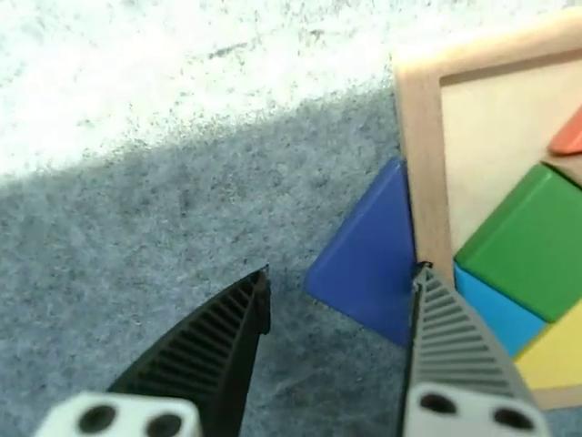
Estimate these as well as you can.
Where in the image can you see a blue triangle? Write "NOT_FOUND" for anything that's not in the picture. (x=373, y=250)
